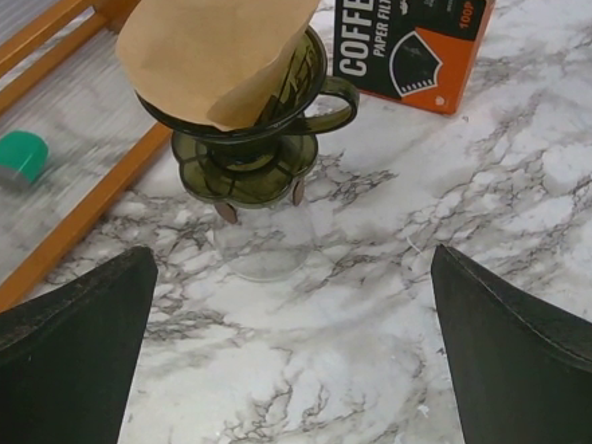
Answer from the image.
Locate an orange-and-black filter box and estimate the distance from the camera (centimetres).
<414, 40>, 47.5 centimeters
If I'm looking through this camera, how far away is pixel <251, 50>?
27.4 centimeters
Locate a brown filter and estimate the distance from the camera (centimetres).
<212, 31>, 28.0 centimeters
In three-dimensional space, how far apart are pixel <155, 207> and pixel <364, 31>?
25.6 centimeters
